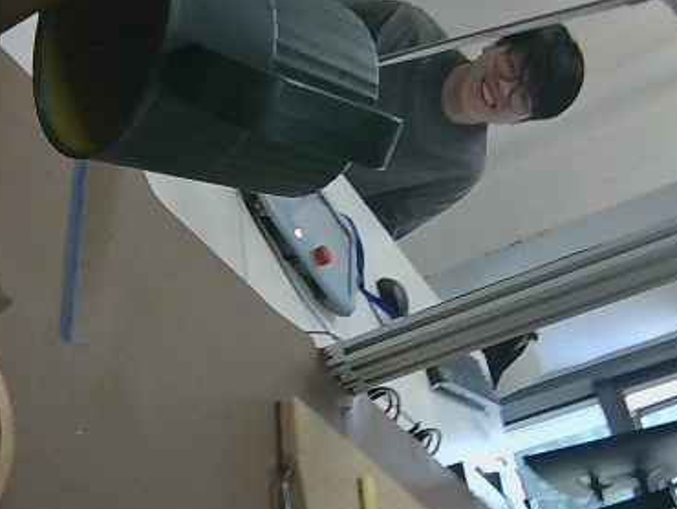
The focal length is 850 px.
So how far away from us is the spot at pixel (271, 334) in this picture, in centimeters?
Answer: Depth: 80.4 cm.
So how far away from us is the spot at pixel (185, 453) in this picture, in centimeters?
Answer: Depth: 58.8 cm.
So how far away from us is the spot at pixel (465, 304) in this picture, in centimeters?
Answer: Depth: 84.6 cm.
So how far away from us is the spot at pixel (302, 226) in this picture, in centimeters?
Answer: Depth: 124.8 cm.
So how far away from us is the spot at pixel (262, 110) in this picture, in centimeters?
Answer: Depth: 24.9 cm.
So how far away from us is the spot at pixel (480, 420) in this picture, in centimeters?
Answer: Depth: 190.1 cm.
